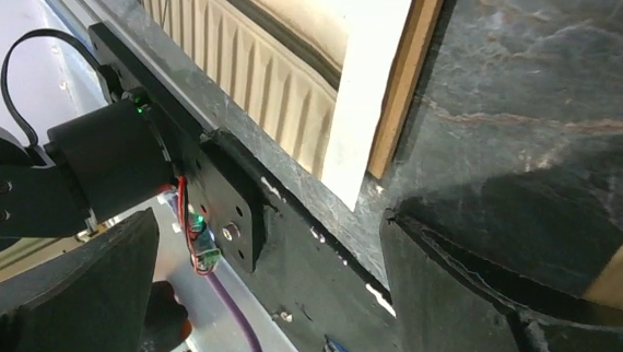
**Taking pixel (383, 178) as the closer one, how much farther is pixel (167, 157), in metres? Tell me briefly.**
0.115m behind.

**How far from the camera would you say pixel (39, 192) is, in metres? Tell me briefly.**
Maybe 0.219m.

**Depth reading at pixel (437, 179), in metres? Tell me briefly.**
Approximately 0.130m.

**how far away is pixel (22, 162) from the camera in this shot
Give it in metres. Tell me briefly.**
That's 0.220m.

